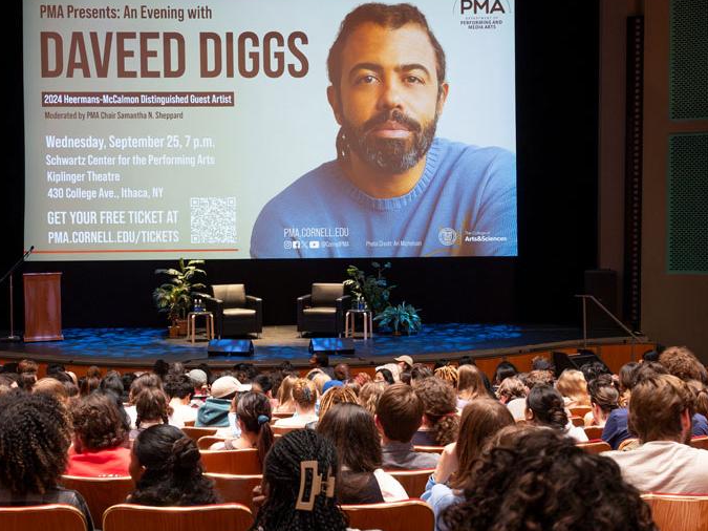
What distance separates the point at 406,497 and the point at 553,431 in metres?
2.16

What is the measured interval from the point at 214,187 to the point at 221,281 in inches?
60.2

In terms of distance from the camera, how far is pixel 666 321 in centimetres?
1350

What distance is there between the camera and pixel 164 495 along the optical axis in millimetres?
3146

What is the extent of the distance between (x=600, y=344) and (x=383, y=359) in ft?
9.67

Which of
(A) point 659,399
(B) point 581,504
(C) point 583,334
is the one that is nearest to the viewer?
(B) point 581,504

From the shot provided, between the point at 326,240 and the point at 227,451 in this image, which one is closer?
the point at 227,451

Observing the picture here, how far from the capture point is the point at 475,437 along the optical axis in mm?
3422

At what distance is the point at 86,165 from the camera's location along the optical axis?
13710 millimetres

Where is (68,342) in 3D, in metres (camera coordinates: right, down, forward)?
(-3.53, 0.95, 13.09)

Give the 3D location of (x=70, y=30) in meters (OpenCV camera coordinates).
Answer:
(-3.62, -2.99, 13.59)

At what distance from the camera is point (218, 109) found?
1380 centimetres

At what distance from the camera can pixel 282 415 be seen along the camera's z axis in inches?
256

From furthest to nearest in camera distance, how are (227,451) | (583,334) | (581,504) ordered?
(583,334), (227,451), (581,504)

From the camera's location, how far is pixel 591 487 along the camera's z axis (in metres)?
1.35

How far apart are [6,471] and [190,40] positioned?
1126 centimetres

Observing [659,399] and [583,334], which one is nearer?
[659,399]

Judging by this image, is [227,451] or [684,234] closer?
[227,451]

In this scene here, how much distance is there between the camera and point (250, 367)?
35.7 ft

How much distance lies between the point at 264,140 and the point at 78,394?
7.76 metres

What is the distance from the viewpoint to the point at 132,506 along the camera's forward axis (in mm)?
2908

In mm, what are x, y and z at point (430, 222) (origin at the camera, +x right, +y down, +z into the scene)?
(1013, -563, 14150)

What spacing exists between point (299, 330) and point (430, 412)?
29.0 feet
